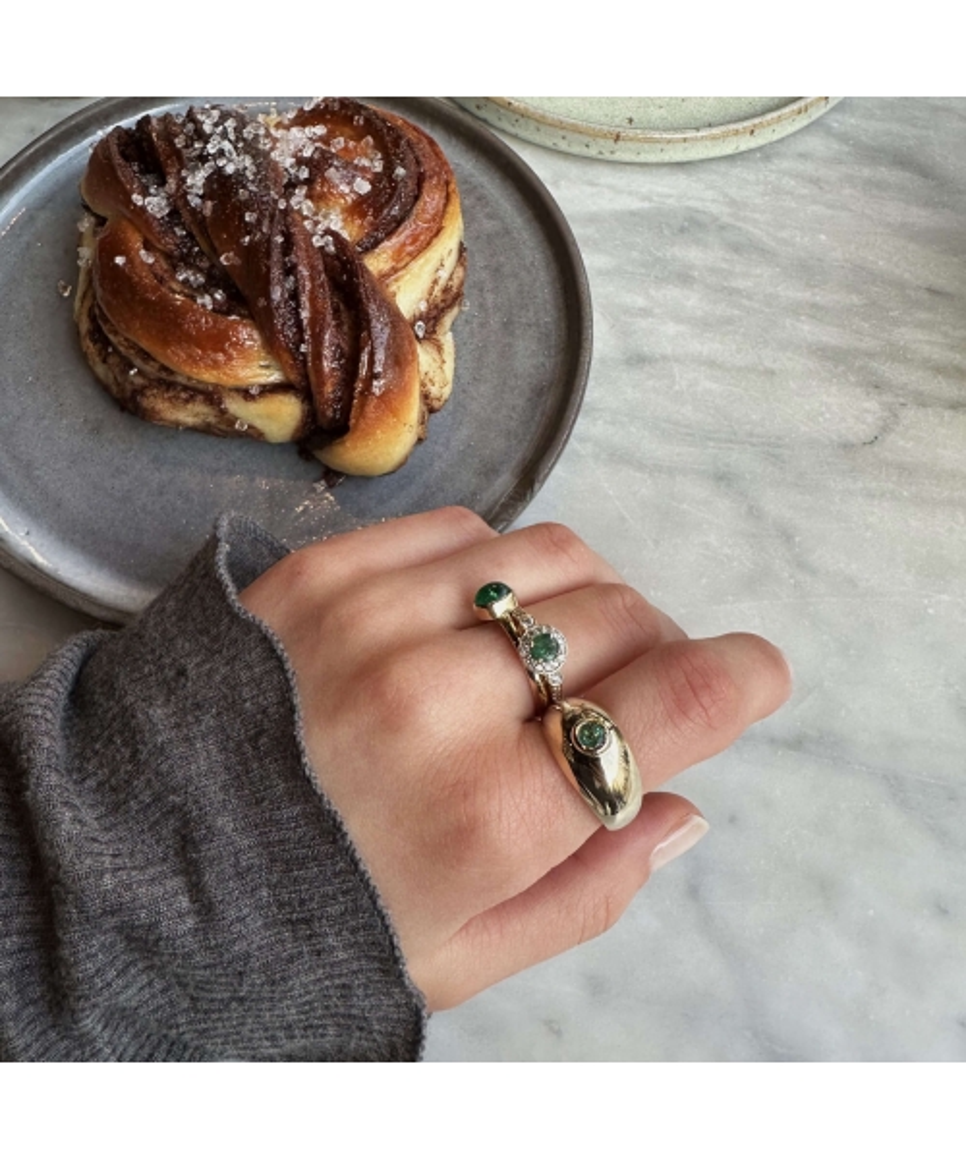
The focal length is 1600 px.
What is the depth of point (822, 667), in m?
0.438
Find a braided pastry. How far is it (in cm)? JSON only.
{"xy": [277, 277], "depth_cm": 40.6}
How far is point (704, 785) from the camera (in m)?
0.424
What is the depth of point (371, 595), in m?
0.362
